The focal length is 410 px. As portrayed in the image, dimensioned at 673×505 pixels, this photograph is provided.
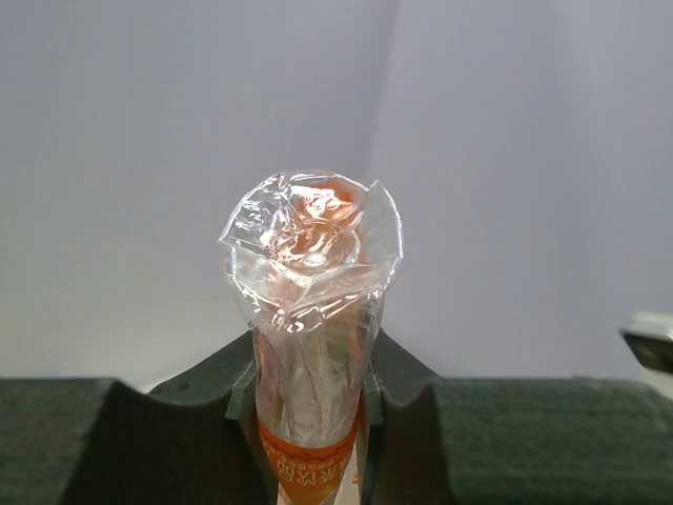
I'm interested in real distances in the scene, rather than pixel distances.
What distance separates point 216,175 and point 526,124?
49.9 centimetres

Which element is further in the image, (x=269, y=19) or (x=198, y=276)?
(x=198, y=276)

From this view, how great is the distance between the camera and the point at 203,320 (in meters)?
0.777

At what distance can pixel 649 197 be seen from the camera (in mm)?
588

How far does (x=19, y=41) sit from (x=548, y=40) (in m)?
0.650

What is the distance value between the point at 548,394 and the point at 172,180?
648 millimetres

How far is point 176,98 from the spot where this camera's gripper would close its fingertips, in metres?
0.510

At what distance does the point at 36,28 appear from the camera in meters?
0.430

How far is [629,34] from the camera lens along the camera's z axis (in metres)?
0.532

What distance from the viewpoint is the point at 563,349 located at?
2.360ft

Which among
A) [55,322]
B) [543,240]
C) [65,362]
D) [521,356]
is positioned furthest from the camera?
[521,356]

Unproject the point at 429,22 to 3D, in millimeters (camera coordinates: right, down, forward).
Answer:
(123, -323, 562)

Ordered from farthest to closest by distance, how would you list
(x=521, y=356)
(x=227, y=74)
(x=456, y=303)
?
(x=456, y=303) → (x=521, y=356) → (x=227, y=74)

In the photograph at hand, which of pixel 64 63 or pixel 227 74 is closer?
pixel 64 63

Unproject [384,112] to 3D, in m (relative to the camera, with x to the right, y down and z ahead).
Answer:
(0.072, -0.236, 0.666)

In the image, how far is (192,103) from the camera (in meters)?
0.562

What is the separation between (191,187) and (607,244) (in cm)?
65.2

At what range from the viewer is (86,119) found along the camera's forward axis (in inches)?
19.97

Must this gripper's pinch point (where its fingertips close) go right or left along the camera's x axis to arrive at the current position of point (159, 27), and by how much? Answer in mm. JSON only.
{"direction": "left", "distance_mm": 207}

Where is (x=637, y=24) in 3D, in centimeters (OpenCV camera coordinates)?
(38.2, -29.9, 52.4)

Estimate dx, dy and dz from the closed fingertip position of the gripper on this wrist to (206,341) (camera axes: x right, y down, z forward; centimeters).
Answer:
(-25.5, 14.5, 65.8)

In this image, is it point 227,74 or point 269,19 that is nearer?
point 269,19

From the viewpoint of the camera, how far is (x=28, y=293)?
0.552m

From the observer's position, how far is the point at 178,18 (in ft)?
1.582

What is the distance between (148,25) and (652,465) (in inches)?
23.02

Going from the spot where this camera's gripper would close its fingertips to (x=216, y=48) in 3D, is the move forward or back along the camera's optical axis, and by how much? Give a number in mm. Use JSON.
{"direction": "forward", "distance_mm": 375}

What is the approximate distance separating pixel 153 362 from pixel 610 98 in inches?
33.41
